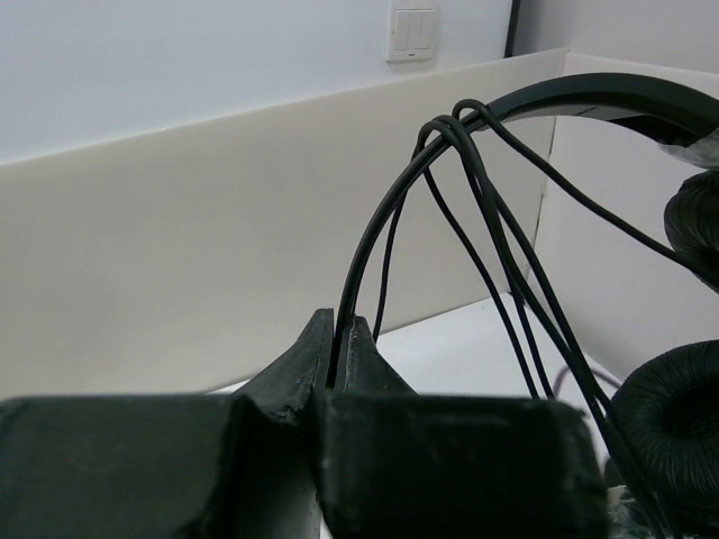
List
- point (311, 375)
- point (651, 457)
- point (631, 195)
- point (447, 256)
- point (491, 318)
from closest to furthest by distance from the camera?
point (311, 375)
point (651, 457)
point (631, 195)
point (447, 256)
point (491, 318)

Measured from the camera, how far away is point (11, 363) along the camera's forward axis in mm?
655

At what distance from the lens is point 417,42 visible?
0.687 meters

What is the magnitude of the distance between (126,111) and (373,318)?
590 millimetres

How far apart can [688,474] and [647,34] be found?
74.3cm

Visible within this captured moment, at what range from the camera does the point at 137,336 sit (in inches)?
28.43

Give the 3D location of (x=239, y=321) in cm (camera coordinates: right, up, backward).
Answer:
(-21.6, -8.7, -79.8)

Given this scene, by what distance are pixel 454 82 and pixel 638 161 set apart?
350mm

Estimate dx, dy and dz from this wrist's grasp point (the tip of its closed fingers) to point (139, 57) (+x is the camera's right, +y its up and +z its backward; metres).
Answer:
(-0.267, 0.285, -0.394)

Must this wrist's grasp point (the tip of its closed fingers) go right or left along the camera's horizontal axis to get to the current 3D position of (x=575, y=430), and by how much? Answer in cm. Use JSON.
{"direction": "right", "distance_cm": 2.2}

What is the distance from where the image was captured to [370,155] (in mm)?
729

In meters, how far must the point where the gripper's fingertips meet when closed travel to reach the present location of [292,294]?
0.678

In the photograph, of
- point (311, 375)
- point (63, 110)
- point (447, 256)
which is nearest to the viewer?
point (311, 375)

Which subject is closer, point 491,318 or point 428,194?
point 428,194

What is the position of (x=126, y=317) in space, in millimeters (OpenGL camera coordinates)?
(-370, -69, -696)

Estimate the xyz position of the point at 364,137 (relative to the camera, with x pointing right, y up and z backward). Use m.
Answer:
(0.008, 0.218, -0.707)

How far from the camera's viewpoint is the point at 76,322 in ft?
2.181

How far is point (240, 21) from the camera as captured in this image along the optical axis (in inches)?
22.46

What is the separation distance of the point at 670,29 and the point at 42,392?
1.099 meters

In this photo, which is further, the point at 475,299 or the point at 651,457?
the point at 475,299

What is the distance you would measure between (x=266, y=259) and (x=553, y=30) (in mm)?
653

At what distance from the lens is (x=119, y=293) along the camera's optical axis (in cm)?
67.0

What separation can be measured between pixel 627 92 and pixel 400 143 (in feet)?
2.106

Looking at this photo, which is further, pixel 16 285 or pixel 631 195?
pixel 631 195

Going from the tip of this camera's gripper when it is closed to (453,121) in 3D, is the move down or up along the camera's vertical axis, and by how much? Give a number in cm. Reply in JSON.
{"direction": "up", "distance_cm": 5.8}

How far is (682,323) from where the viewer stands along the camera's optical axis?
0.773 m

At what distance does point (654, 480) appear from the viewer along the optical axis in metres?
0.144
